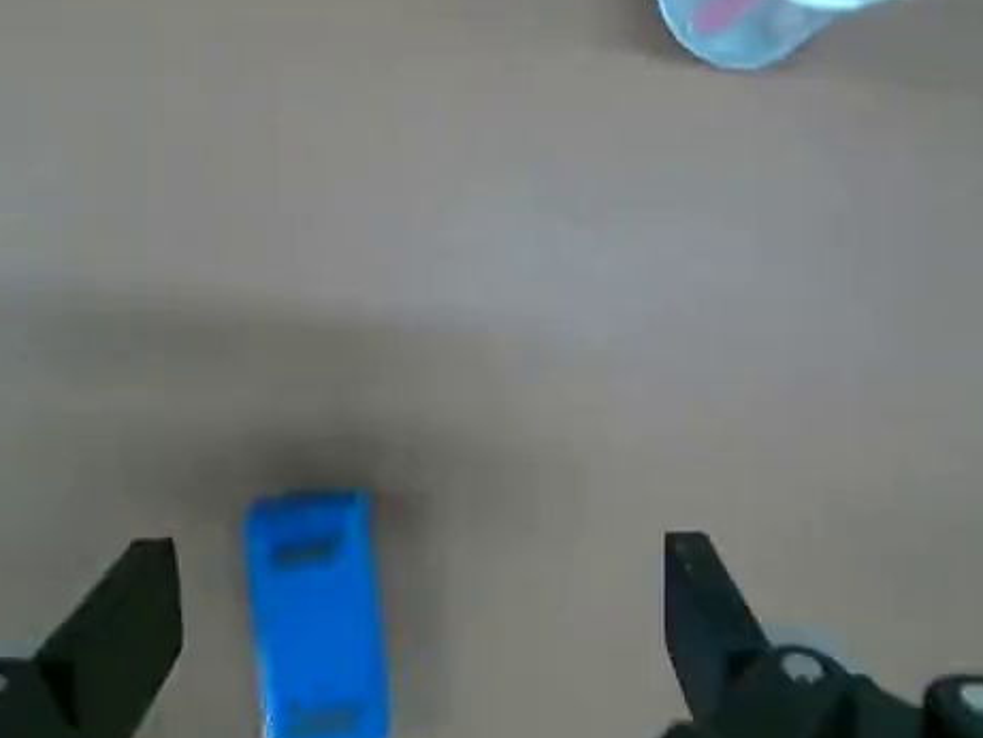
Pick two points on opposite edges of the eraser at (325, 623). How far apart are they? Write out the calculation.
True size ≈ 5.7 cm
Edges: (249, 633), (382, 617)
Size in pixels = sqrt((382 - 249)^2 + (633 - 617)^2) = 134 px
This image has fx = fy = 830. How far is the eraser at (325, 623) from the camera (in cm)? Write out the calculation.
Depth = focal length * true size / size in pixels = 830 * 5.7 / 134 = 35.3 cm
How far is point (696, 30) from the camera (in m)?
0.39
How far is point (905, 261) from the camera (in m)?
0.40
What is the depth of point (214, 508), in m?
0.39
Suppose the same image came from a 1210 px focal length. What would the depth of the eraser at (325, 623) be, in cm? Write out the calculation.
Depth = focal length * true size / size in pixels = 1210 * 5.7 / 134 = 51.5 cm
